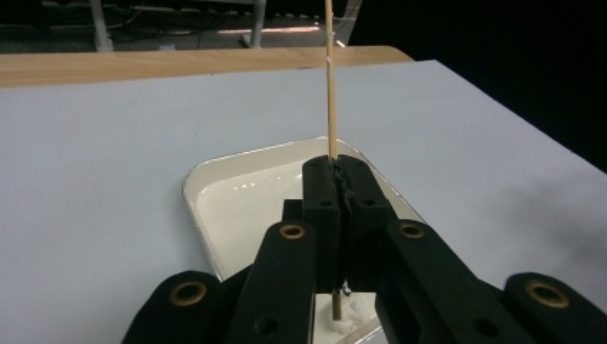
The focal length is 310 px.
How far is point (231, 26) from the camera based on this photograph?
190.2cm

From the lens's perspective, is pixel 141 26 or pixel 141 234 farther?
pixel 141 26

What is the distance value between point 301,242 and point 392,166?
24.8 centimetres

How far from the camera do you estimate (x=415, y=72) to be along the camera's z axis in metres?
0.481

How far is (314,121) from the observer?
1.060ft

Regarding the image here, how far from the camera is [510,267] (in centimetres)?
24.5

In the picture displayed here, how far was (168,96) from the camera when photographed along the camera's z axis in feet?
0.973

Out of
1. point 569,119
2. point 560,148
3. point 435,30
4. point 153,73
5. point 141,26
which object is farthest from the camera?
point 141,26

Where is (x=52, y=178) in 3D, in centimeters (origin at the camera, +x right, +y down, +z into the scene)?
(-16.8, 0.4, 20.6)

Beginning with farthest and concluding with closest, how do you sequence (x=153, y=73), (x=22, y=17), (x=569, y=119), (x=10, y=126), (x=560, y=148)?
(x=22, y=17) > (x=569, y=119) > (x=560, y=148) > (x=153, y=73) > (x=10, y=126)

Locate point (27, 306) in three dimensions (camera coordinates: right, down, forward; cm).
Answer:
(-13.7, 6.6, 15.3)

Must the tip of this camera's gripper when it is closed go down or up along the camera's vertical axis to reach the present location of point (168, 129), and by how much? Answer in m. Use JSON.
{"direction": "up", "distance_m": 0.044}

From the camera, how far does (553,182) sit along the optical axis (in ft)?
1.141

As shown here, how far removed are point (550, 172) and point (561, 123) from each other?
1.634 feet

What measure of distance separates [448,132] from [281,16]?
2130mm

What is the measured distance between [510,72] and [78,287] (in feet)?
3.248

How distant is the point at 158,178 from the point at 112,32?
5.616 ft

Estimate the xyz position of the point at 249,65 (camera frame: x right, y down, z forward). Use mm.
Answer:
(-72, -142, 413)

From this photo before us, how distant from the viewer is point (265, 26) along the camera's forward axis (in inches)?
79.81

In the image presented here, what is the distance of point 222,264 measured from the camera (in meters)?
0.190

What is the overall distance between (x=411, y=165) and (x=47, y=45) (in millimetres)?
1712

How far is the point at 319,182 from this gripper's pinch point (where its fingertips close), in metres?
0.026

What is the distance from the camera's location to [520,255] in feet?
0.838

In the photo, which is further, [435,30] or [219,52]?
[435,30]

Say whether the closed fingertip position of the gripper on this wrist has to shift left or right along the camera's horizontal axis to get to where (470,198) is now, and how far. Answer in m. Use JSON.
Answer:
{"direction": "right", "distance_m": 0.148}

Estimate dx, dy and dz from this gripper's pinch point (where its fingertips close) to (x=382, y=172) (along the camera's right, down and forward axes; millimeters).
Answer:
(64, -7, 176)

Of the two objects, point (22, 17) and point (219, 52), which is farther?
point (22, 17)
